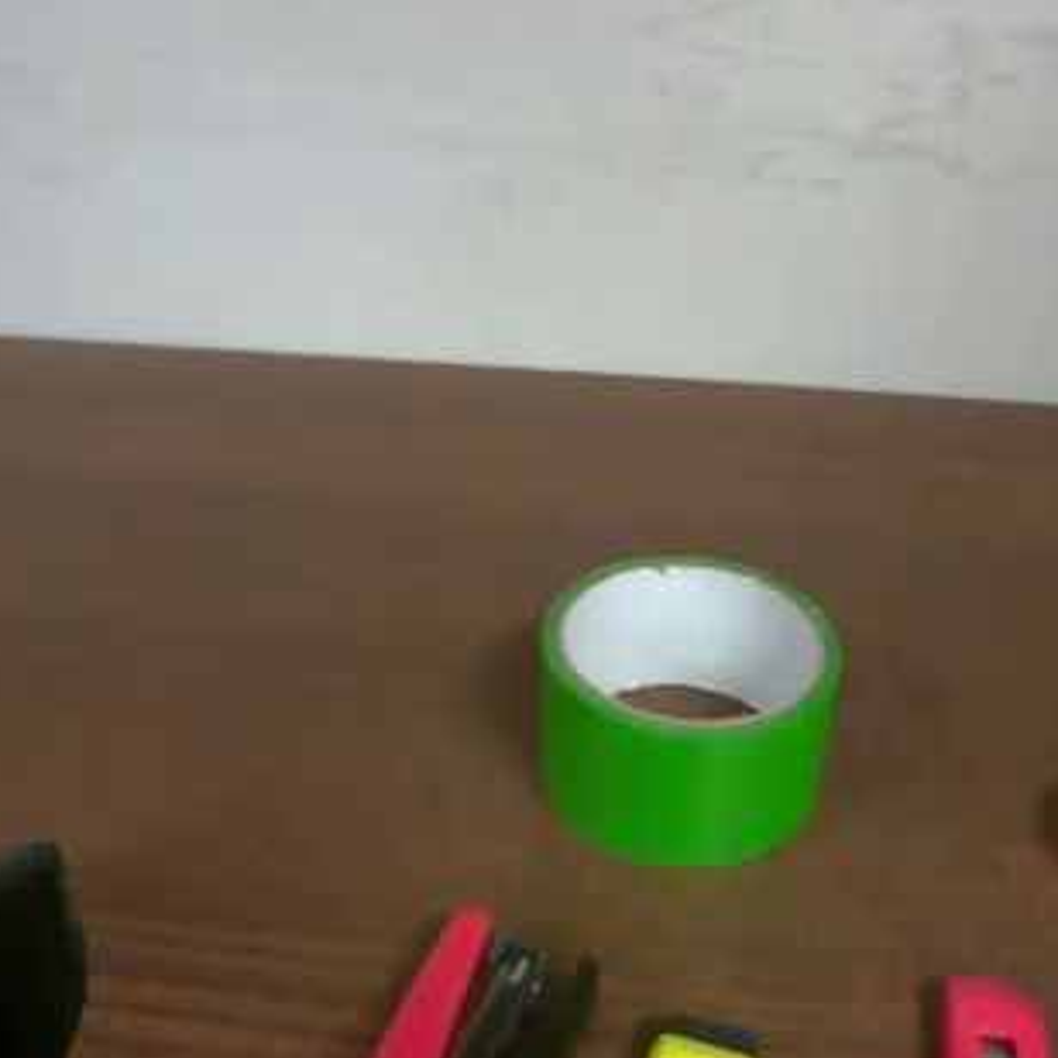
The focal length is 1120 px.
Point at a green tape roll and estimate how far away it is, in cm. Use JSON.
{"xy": [681, 788], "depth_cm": 30.3}
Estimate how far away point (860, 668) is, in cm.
40.7
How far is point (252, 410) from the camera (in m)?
0.570
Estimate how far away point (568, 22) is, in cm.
54.9
